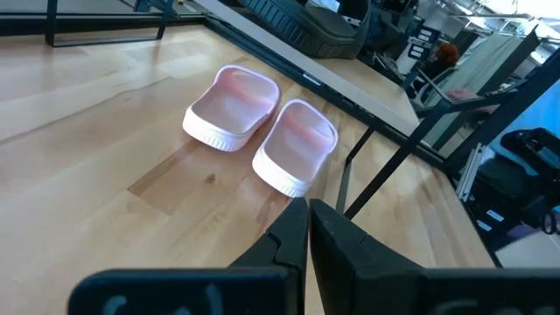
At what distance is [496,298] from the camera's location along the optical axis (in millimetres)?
35

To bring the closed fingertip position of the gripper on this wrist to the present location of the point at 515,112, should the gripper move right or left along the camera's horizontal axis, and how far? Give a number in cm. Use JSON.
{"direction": "right", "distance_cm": 50.4}

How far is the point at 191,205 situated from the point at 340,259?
18.5cm

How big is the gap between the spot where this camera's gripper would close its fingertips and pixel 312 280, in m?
0.139

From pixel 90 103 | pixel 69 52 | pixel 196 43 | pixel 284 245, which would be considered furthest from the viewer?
pixel 196 43

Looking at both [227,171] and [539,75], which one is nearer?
[227,171]

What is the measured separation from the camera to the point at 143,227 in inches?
7.67

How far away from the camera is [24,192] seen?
173mm

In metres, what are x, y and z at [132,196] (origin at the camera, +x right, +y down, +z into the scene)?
(-0.109, 0.026, 0.205)

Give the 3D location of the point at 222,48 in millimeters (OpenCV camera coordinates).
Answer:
(-103, -193, 487)

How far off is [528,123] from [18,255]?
87.1cm

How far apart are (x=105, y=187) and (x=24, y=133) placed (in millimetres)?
71

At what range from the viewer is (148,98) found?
0.984 ft

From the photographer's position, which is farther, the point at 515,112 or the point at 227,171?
the point at 515,112

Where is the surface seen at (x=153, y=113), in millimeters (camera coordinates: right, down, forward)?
(-131, -48, 286)

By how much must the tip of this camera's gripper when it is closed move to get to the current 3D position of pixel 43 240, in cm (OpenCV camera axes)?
(-14.6, 2.6, 5.0)

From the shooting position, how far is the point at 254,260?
0.197 feet

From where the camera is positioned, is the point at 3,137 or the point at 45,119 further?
the point at 45,119

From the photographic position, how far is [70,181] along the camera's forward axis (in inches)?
7.53

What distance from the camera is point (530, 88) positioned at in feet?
1.927

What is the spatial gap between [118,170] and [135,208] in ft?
0.122

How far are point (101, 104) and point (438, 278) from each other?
0.300 metres

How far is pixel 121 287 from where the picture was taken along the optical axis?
0.112 feet

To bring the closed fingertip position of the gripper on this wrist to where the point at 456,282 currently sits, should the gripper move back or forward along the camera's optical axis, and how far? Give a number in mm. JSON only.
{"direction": "back", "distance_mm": 75}

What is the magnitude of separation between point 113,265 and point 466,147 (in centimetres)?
74.4

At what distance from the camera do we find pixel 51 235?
0.163 m

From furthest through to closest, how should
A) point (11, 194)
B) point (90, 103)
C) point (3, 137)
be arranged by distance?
1. point (90, 103)
2. point (3, 137)
3. point (11, 194)
